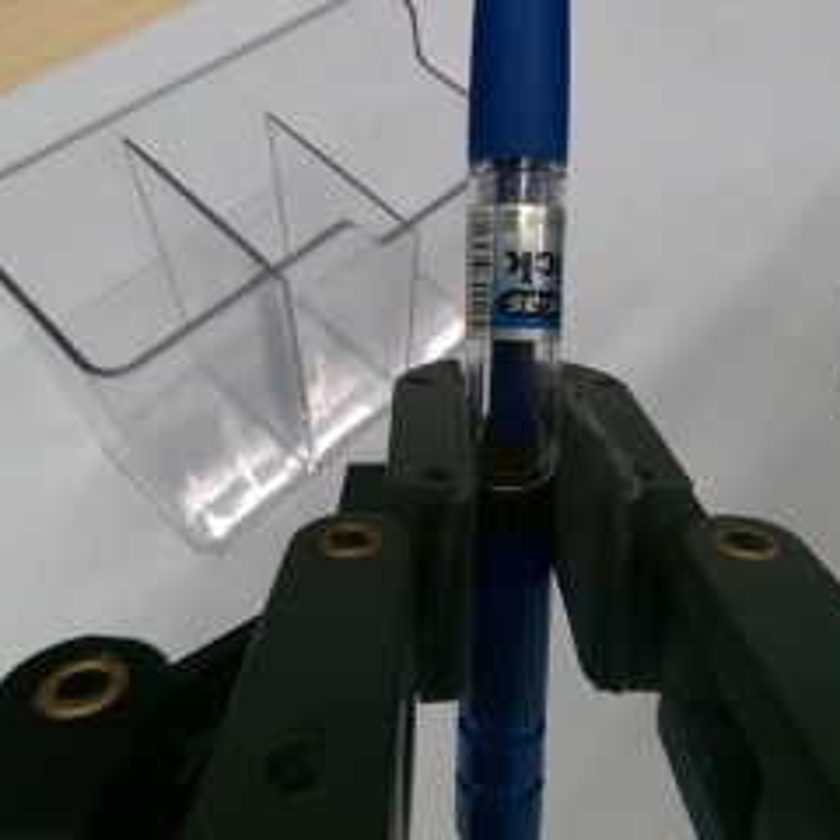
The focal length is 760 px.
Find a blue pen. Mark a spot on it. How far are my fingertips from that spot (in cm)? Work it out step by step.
Where the fingertips would meet: at (519, 433), depth ~ 11.2 cm
Blue pen: at (509, 656), depth ~ 10.3 cm
Forward = object depth - fingertip depth = 10.3 - 11.2 = -0.9 cm
Right of the fingertips ~ -0.2 cm
Down from the fingertips ~ 3.0 cm
Total distance = sqrt(forward**2 + right**2 + down**2) = sqrt((-0.9)**2 + (-0.2)**2 + 3.0**2) = 3.1 cm
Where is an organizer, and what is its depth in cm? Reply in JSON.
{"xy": [218, 246], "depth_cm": 17.7}
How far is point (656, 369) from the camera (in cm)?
27.6
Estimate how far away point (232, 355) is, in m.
0.165
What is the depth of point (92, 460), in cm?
24.2
